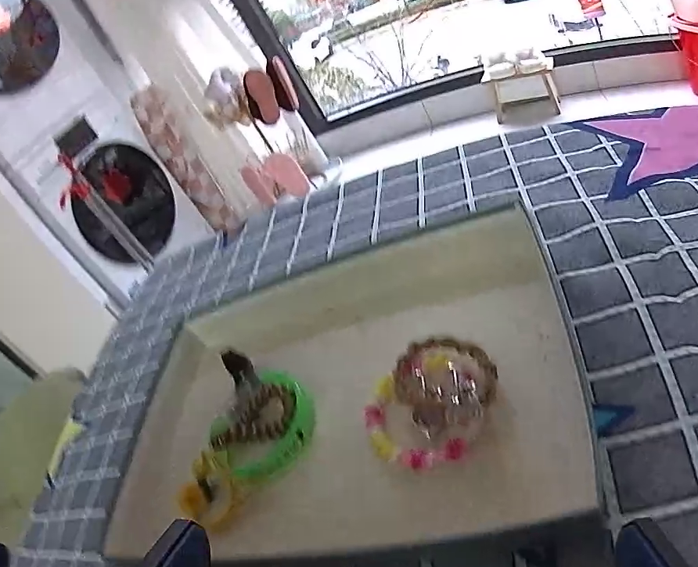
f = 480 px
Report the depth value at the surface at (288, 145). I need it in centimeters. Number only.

200.0

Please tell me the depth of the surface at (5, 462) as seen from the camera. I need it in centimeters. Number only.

65.7

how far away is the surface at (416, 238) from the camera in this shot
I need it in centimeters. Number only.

32.0

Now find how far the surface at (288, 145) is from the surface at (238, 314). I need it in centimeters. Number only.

174.7

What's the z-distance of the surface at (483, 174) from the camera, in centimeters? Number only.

40.7

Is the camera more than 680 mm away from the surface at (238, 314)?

No

